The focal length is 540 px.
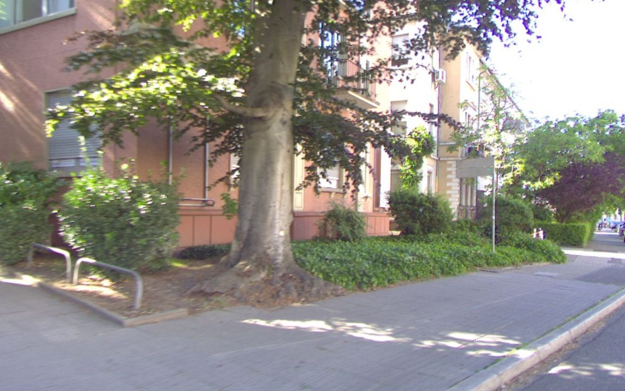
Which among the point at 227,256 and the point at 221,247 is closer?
the point at 227,256

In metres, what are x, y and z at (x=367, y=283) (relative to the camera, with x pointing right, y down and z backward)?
(0.99, 1.55, -10.08)

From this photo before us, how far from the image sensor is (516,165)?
96.0 ft

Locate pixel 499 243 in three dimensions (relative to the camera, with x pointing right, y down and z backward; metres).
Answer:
(5.68, 1.44, -17.53)

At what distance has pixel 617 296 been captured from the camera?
10.7 metres

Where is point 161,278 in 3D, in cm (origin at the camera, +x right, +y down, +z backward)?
(-239, 126, -827)

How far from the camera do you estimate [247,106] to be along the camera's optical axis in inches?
329

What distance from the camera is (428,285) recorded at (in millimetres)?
10753

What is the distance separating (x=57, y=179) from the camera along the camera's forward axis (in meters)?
11.1

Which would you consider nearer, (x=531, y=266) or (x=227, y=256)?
(x=227, y=256)

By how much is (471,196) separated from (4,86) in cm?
2909

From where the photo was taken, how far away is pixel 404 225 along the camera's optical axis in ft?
58.5

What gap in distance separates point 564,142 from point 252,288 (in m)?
26.9

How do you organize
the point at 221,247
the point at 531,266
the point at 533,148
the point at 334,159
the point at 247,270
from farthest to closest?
the point at 533,148
the point at 531,266
the point at 221,247
the point at 334,159
the point at 247,270

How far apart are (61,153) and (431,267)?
29.3 feet

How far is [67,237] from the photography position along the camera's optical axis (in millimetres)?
7867

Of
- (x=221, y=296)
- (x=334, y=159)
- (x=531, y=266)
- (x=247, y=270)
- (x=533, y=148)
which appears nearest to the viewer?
(x=221, y=296)

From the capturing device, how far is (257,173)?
8962mm

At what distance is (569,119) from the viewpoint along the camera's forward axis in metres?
30.2

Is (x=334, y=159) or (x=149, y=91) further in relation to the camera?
(x=334, y=159)

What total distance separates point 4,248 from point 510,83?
2646 cm

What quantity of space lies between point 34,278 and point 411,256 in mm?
7629

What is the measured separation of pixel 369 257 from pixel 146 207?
17.8ft
